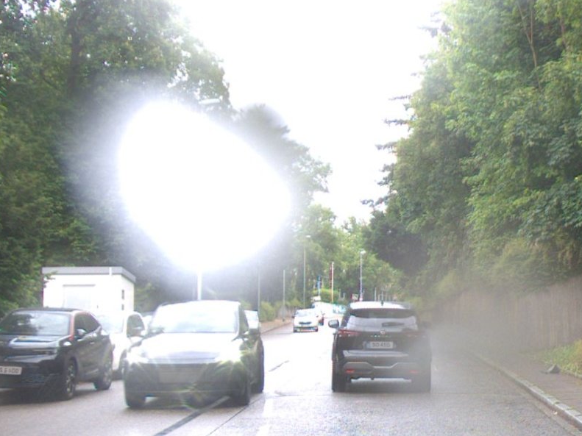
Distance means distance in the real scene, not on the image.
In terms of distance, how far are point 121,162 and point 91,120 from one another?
2309 millimetres

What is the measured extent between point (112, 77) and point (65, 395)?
36.4 m

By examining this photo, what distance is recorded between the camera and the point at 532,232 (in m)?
33.5

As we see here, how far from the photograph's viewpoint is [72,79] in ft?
190

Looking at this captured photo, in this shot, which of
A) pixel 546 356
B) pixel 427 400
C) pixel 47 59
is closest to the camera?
pixel 427 400

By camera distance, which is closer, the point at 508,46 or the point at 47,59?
the point at 508,46

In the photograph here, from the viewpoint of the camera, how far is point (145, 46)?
188 ft

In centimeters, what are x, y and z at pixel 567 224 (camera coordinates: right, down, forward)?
(754, 15, 3196)

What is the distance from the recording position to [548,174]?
3866cm

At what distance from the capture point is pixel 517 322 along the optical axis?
38.3 meters

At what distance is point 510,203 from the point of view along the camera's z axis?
4171cm

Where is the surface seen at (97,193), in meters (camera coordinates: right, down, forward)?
(-8.73, -1.02, 55.72)

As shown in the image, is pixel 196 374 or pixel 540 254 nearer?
pixel 196 374

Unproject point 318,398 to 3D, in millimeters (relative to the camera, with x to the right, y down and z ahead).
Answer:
(456, 2917, 20051)

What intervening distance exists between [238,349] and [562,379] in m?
7.44

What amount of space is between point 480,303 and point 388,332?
116 feet

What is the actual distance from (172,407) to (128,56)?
128ft

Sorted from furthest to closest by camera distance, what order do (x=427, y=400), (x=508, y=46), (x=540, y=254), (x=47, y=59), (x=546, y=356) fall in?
(x=47, y=59) > (x=508, y=46) > (x=540, y=254) > (x=546, y=356) > (x=427, y=400)

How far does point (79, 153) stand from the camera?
182 ft

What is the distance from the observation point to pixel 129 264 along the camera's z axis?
2373 inches

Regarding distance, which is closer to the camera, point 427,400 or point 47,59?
point 427,400

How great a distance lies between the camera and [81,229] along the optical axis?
179 ft

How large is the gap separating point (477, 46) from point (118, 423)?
2731cm
